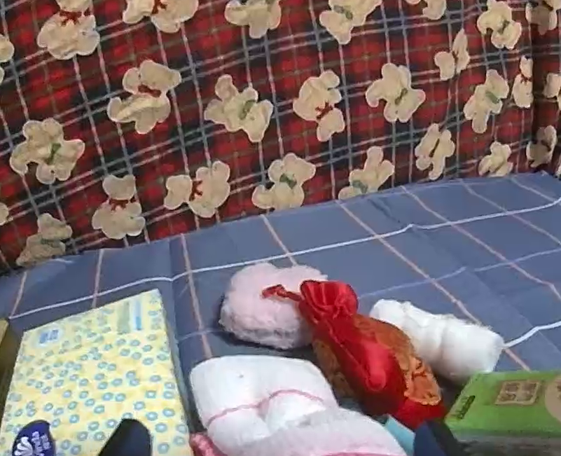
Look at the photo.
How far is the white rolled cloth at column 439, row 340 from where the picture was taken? Approx. 21.9 cm.
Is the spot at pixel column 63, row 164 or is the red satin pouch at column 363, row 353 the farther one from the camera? The spot at pixel column 63, row 164.
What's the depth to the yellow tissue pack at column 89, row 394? Approx. 16.3 cm.
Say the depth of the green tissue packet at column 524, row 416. Approx. 14.6 cm.
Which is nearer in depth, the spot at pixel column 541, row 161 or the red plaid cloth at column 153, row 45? The red plaid cloth at column 153, row 45.
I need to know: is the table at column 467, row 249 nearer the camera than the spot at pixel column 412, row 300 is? No.
